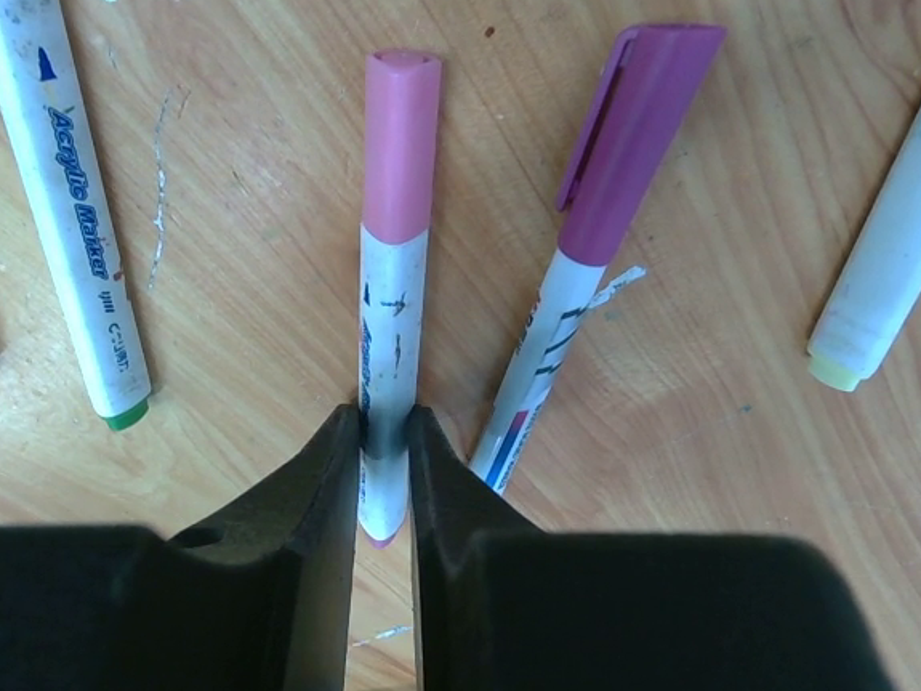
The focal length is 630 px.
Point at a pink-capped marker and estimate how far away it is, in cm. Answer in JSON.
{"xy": [404, 79], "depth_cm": 9.6}
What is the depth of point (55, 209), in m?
0.110
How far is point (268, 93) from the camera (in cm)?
10.8
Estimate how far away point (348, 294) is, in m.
0.132
